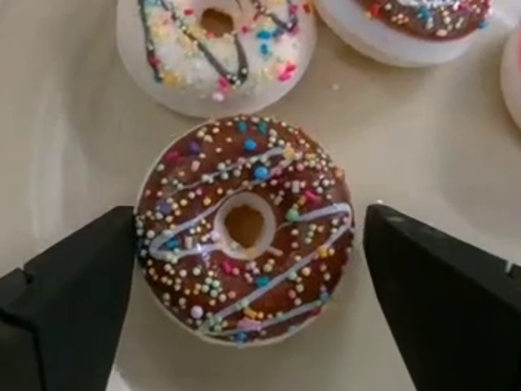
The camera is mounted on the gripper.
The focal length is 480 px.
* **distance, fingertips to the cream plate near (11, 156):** 6.0 cm.
